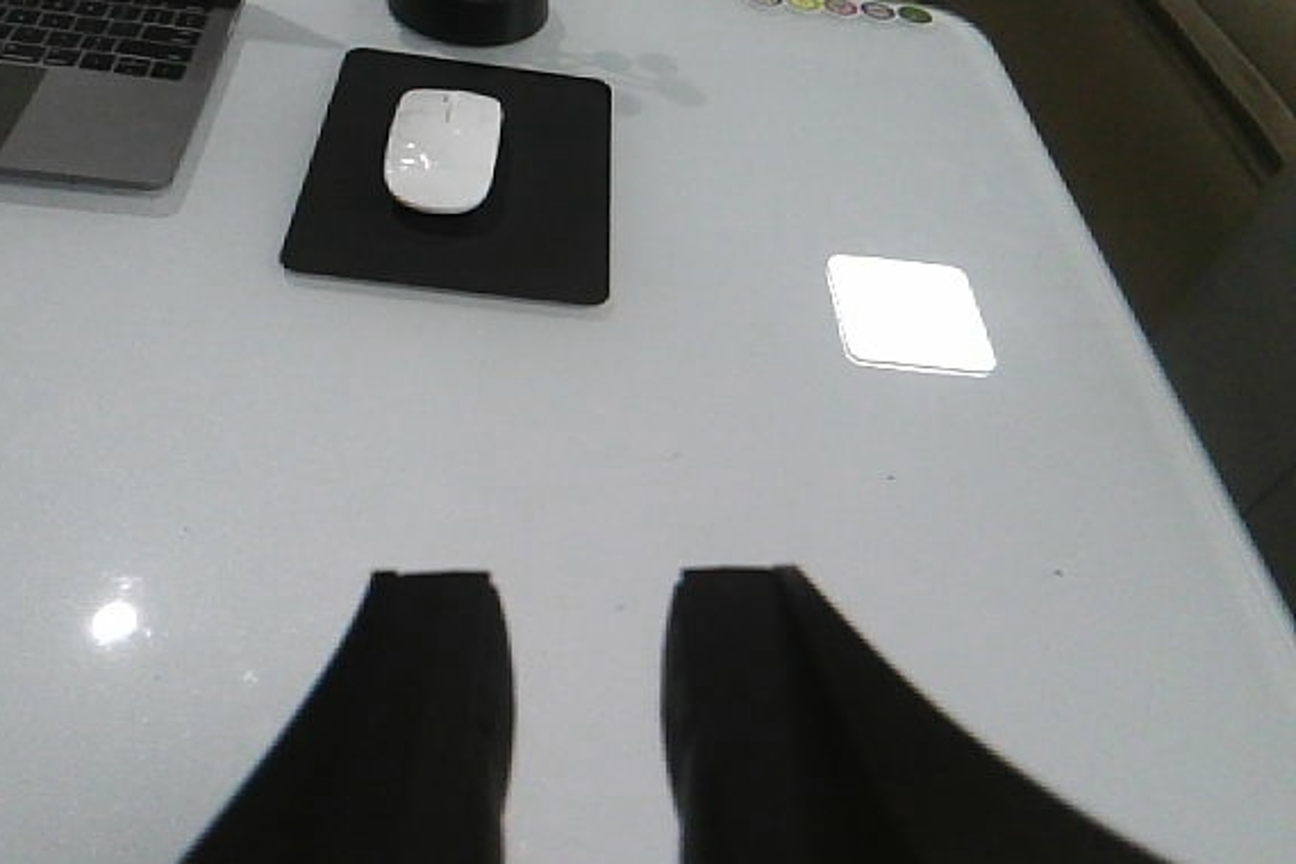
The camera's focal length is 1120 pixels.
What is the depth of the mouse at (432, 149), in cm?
58.6
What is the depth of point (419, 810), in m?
0.07
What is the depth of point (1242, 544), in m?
0.50
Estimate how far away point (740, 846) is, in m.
0.08
